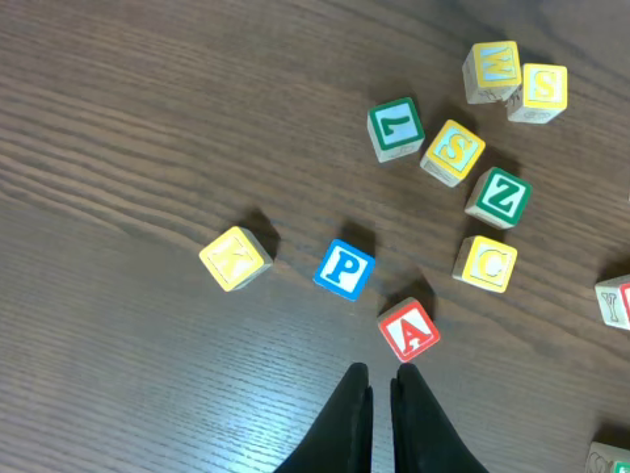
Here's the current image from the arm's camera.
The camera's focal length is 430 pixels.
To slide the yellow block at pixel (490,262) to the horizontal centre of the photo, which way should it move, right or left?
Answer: left
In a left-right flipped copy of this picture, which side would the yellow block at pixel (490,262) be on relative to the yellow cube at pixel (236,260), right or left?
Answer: left
